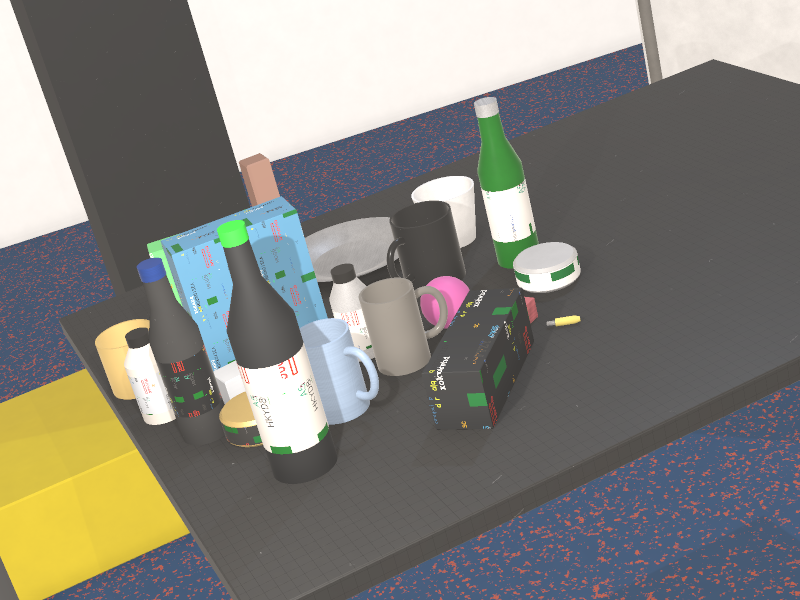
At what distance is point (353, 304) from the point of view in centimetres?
179.7

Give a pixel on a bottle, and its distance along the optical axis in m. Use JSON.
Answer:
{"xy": [503, 187], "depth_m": 1.914}

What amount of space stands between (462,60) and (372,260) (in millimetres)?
3283

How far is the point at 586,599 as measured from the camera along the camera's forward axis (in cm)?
266.4

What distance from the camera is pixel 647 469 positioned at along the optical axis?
2.984 meters

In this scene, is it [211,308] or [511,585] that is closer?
[211,308]

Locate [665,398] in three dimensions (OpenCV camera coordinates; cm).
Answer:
(29.1, 10.8, 159.0)

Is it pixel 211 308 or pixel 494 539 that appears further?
pixel 494 539

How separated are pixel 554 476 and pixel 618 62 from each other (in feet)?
13.027

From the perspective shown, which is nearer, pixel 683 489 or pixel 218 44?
pixel 683 489

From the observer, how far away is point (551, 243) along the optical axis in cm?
192.7

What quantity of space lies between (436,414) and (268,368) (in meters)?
0.208

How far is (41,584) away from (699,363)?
186.8 centimetres

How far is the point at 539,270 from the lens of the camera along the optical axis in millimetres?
1866

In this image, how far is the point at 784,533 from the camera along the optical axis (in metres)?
2.700

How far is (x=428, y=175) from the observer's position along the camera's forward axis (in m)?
2.346

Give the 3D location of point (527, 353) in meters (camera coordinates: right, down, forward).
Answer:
(0.153, 0.064, 1.745)

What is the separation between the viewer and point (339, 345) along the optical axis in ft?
5.480
